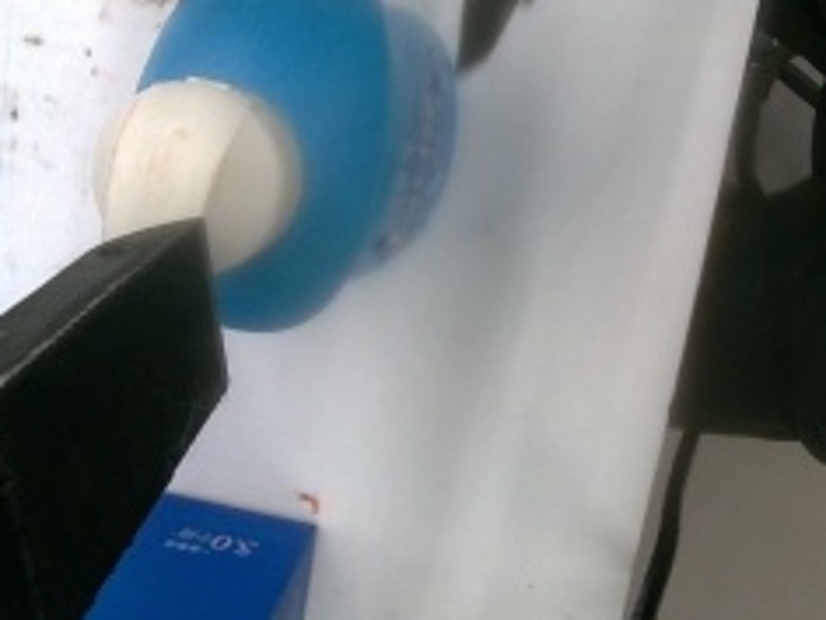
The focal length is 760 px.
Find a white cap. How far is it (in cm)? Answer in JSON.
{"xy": [197, 155], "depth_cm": 12.0}
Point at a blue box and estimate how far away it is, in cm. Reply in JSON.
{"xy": [208, 583], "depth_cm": 28.6}
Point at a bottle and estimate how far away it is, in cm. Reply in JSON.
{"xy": [281, 134], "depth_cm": 13.2}
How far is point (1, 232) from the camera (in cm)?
32.2
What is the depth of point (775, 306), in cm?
43.7
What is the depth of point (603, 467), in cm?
32.8
